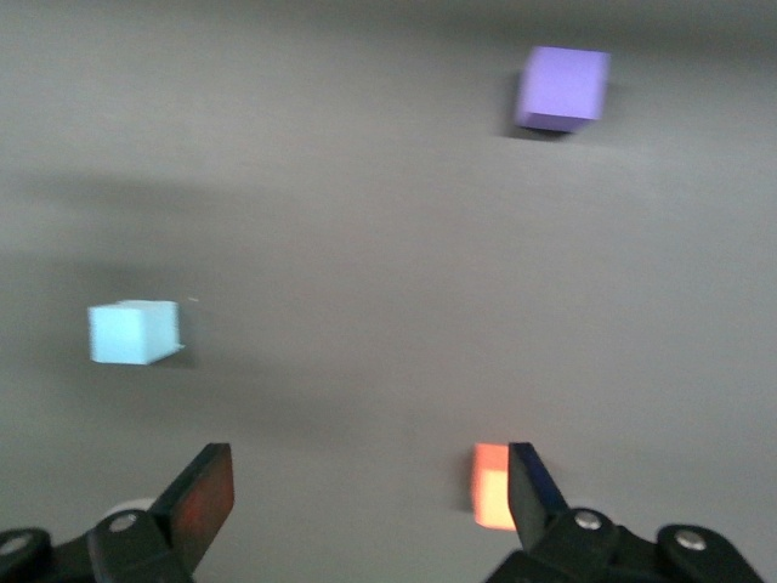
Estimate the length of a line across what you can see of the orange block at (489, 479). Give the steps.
Physical size ≈ 8.7 cm
Edge pixels: (487, 444), (494, 528)
Size in the image = sqrt((494 - 487)^2 + (528 - 444)^2) = 84 px
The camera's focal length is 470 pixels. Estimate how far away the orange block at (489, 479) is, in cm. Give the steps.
Depth = focal length * physical size / size in the image = 470 * 8.7 / 84 = 48.7 cm
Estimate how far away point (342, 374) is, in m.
0.544
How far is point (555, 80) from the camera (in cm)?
43.8
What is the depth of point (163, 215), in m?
0.539
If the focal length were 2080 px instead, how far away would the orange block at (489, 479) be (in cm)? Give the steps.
Depth = focal length * physical size / size in the image = 2080 * 8.7 / 84 = 215.4 cm
